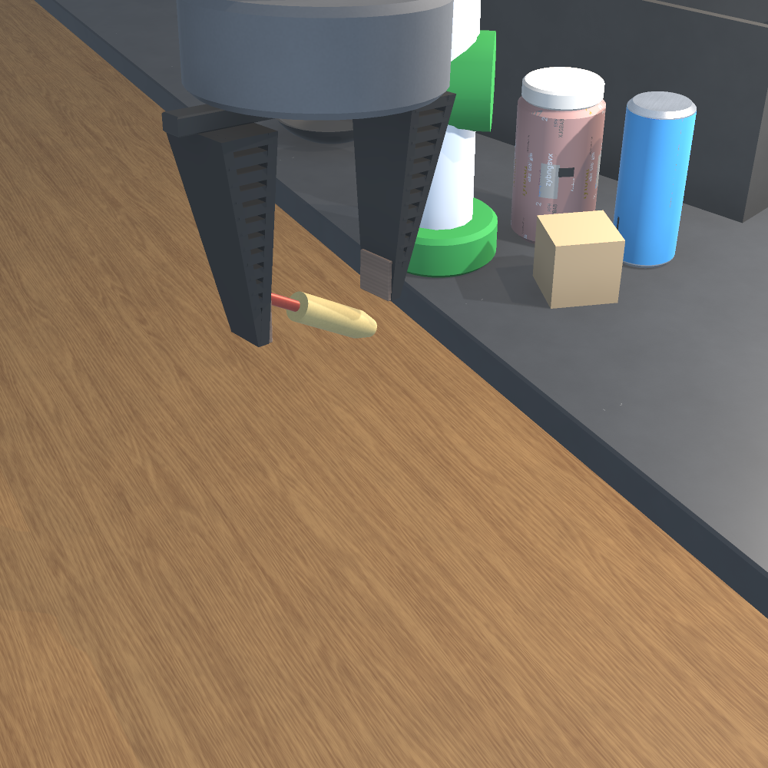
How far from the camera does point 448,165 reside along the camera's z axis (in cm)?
86.4

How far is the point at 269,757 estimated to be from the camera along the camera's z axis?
1252 millimetres

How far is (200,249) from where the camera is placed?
2.29 meters

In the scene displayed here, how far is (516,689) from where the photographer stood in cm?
132.9

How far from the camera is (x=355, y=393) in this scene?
6.072 ft

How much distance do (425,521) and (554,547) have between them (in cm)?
18.7

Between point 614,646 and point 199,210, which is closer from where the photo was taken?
point 199,210

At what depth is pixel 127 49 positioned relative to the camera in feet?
4.63

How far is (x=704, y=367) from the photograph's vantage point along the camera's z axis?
0.79 m

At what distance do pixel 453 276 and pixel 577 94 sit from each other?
17.3 centimetres

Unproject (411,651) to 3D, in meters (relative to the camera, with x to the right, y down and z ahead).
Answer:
(0.034, 0.336, 1.380)

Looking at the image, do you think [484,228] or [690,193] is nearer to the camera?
[484,228]

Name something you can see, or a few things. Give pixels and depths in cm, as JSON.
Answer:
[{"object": "jar", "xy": [557, 145], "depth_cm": 88.5}, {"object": "plug", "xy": [326, 315], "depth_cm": 38.2}]

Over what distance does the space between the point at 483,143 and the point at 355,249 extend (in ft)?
0.84

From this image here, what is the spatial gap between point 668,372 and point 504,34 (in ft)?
1.49

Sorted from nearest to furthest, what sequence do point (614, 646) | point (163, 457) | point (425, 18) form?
point (425, 18) → point (614, 646) → point (163, 457)

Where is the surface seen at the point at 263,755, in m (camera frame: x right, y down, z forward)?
(-0.138, 0.424, 1.255)

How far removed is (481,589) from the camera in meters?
1.47
